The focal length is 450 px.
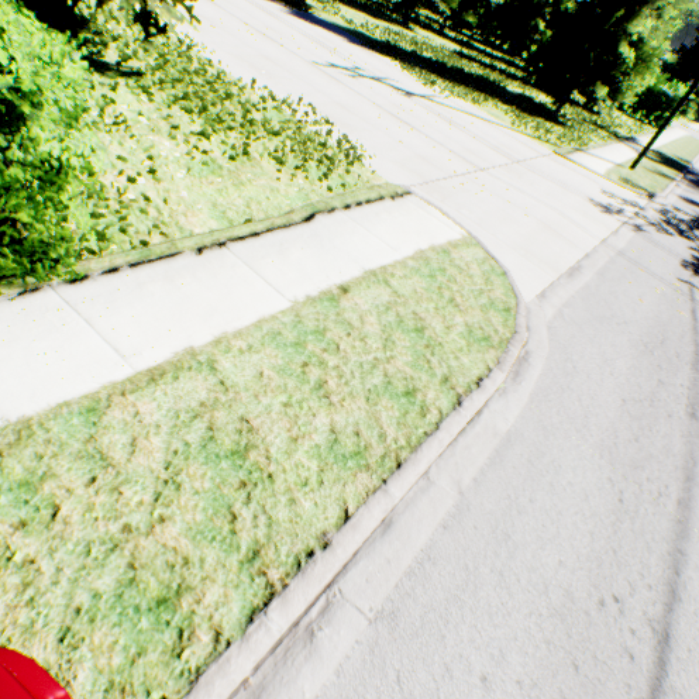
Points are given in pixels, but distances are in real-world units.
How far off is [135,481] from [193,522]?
18.3 inches

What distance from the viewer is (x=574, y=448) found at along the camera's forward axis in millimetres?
4746

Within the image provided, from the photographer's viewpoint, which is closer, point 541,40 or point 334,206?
point 334,206

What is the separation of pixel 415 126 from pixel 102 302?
10.3 meters

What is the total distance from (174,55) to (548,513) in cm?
1049

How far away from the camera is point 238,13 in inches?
563

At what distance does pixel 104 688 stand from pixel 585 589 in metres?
3.41

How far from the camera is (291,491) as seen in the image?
3184mm

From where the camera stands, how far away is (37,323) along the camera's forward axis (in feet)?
11.6

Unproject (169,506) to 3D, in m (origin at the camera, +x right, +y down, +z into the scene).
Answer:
(-1.14, 1.01, 2.83)

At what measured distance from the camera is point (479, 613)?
10.1 feet

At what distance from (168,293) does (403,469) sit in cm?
268

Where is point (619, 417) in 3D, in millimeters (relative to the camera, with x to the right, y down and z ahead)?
(3294, 845, 5428)

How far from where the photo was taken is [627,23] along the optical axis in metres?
18.8

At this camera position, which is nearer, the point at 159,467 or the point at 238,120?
the point at 159,467

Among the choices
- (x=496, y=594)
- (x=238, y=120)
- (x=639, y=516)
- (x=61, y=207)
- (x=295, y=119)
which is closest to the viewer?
(x=496, y=594)

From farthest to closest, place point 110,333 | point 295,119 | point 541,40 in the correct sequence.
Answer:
1. point 541,40
2. point 295,119
3. point 110,333

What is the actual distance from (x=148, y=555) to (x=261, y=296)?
2741mm

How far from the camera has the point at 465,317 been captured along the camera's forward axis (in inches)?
225

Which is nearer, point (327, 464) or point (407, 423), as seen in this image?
point (327, 464)

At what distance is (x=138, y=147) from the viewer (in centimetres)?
628

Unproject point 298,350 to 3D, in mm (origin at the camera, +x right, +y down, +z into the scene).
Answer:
(-483, 17, 4269)

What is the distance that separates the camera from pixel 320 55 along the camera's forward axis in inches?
551
